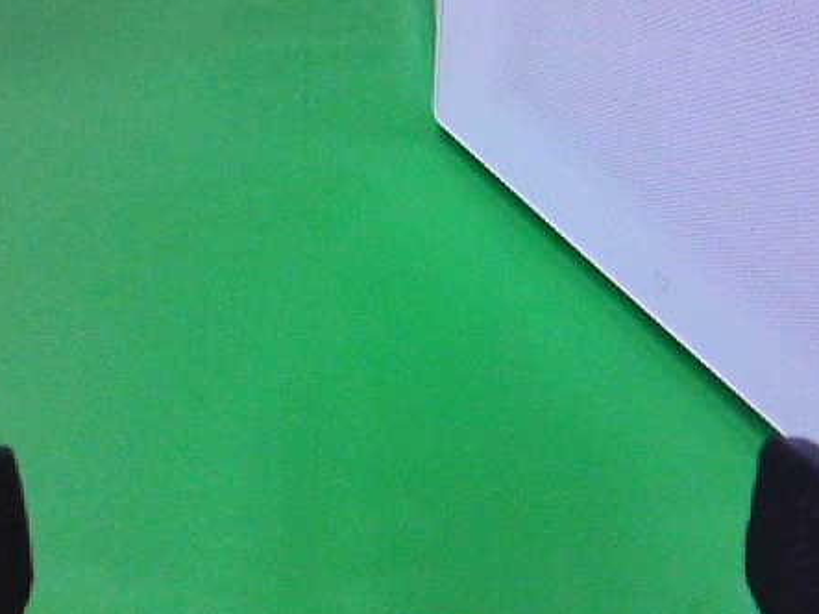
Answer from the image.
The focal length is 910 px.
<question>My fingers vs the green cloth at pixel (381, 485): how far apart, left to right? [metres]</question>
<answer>0.001 to the left</answer>
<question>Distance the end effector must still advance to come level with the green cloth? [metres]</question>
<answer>0.231</answer>
